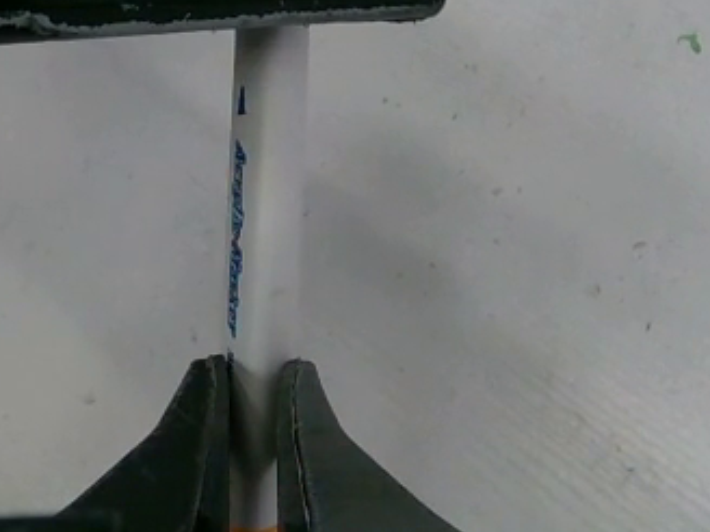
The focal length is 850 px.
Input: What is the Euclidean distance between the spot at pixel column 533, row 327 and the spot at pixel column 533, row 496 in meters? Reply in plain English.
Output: Close to 0.048 m.
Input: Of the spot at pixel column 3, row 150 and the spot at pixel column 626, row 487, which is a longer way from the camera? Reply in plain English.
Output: Looks like the spot at pixel column 3, row 150.
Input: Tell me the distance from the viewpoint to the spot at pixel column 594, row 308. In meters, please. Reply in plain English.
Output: It's roughly 0.257 m from the lens.
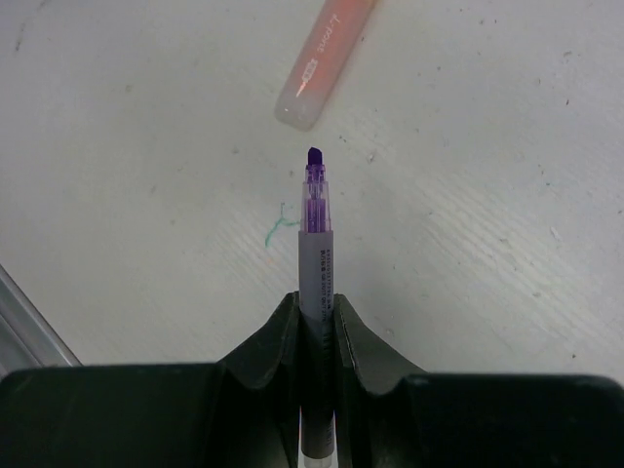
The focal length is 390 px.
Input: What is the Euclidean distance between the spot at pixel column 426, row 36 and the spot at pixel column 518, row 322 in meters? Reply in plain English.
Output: Close to 0.153 m.
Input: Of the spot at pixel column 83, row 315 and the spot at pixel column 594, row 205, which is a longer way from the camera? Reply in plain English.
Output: Looks like the spot at pixel column 83, row 315.
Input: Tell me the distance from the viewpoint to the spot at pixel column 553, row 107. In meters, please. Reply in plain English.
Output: It's roughly 0.185 m from the lens.
